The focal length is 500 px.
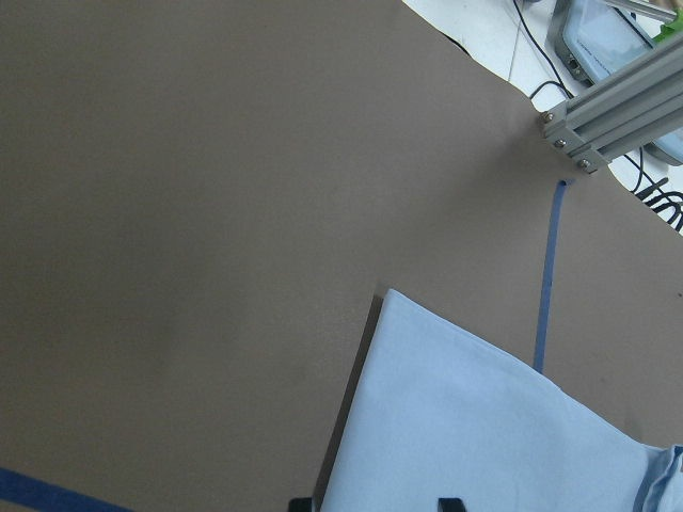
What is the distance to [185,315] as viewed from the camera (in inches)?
9.62

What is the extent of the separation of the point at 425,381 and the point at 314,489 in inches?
3.70

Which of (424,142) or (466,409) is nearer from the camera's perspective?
(466,409)

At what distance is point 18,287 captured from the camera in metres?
0.212

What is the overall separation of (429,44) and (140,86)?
0.245m

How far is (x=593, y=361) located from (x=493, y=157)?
0.183 m

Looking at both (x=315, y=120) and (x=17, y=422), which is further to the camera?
(x=315, y=120)

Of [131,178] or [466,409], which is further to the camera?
[466,409]

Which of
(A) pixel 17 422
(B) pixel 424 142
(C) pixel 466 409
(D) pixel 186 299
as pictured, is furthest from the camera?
(B) pixel 424 142

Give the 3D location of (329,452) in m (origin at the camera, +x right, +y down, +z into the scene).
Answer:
(-0.007, 0.102, 0.262)

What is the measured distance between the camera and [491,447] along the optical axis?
12.53 inches

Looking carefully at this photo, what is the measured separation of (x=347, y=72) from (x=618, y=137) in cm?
24.6

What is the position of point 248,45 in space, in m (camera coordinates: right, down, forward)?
(-0.059, -0.135, 0.314)

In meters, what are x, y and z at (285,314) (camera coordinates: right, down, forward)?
(-0.031, 0.030, 0.272)

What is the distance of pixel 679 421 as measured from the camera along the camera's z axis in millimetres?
436

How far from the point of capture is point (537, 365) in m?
0.364

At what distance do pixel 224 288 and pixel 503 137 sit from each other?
28.4 centimetres

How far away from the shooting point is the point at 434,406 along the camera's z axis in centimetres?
30.4

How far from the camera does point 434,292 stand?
33.3 cm

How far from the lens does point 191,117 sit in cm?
27.9

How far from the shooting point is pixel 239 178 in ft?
0.927

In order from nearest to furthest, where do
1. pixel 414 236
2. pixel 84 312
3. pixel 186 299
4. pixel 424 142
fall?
pixel 84 312 < pixel 186 299 < pixel 414 236 < pixel 424 142

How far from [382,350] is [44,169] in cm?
20.1
